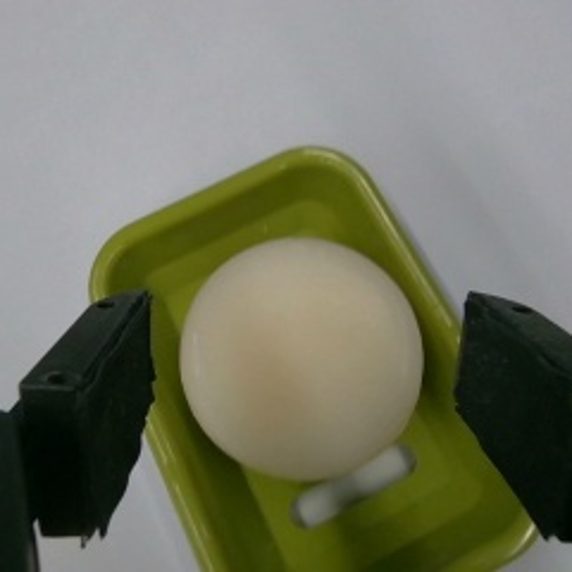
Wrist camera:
The round cream soap located at (301, 346) is the target; the vertical direction the small green tray located at (442, 523) needs to travel in the image is up.
Since the round cream soap located at (301, 346) won't move, the small green tray located at (442, 523) must go to the left in the image to meet it.
